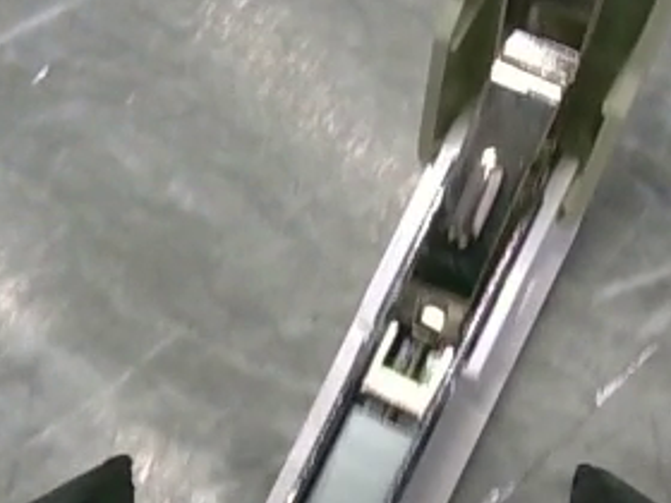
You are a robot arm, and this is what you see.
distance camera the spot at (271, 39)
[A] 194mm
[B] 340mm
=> A
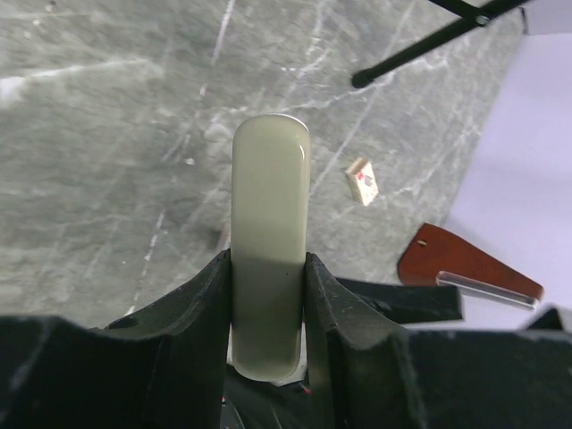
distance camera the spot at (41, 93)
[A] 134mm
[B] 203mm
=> B
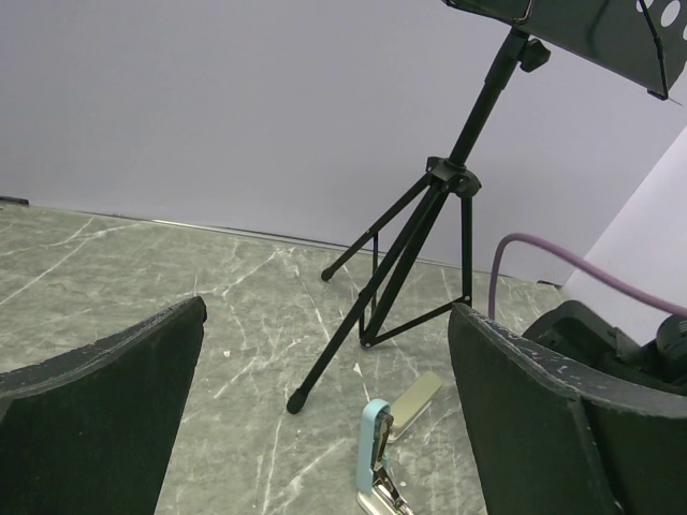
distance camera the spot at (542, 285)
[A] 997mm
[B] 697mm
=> A
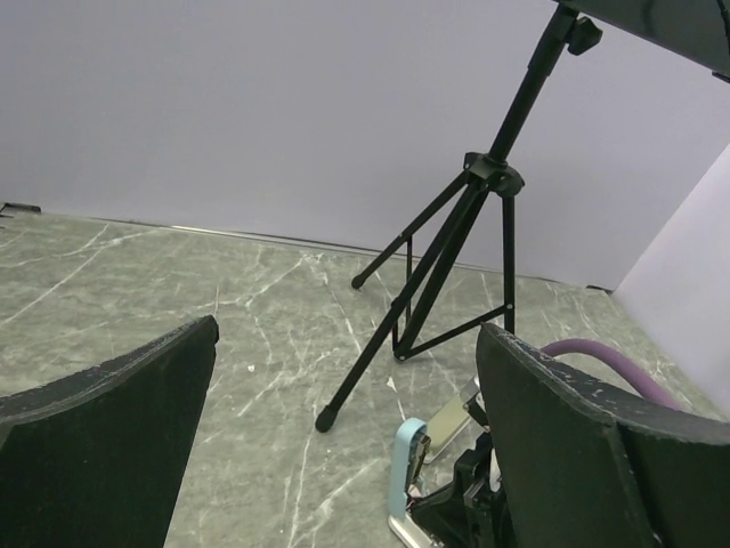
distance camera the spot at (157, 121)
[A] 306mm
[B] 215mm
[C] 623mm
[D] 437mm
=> C
